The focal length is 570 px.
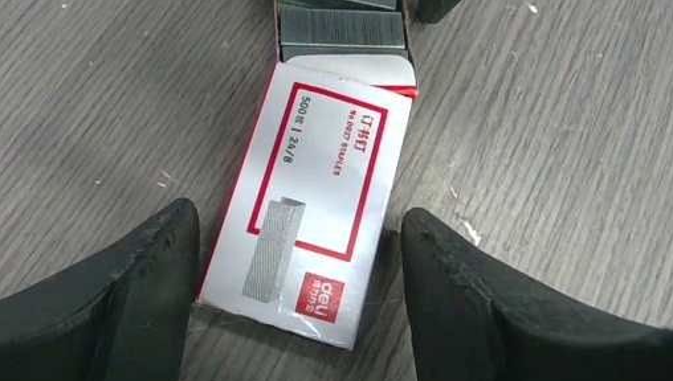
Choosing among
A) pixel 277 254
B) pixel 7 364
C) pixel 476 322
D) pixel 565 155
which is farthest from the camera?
pixel 565 155

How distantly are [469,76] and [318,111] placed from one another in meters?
0.05

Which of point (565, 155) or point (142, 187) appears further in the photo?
point (565, 155)

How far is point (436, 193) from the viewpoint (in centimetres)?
16.4

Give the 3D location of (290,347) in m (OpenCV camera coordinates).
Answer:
(-0.012, 0.039, 0.147)

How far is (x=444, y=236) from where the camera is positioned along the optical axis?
118 mm

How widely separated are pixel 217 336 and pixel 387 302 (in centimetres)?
4.5

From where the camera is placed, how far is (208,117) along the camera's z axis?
159 millimetres

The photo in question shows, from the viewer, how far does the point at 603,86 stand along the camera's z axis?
0.596ft

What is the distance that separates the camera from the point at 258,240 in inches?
5.53

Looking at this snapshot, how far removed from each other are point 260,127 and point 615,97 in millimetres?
113

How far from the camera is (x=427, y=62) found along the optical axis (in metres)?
0.17

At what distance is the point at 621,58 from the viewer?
0.19m

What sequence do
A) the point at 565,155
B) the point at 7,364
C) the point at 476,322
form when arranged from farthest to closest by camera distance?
the point at 565,155
the point at 476,322
the point at 7,364

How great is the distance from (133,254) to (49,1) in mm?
102

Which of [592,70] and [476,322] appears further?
[592,70]

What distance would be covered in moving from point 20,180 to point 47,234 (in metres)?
0.02

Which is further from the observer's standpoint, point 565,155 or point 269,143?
point 565,155

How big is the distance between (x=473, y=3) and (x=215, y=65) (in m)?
0.09

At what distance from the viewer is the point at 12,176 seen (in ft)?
0.48

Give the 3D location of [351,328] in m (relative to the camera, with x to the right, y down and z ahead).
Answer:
(0.003, 0.032, 0.138)

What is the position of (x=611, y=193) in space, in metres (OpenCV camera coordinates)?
(0.080, 0.001, 0.172)

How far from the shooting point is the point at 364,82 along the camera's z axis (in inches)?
6.13
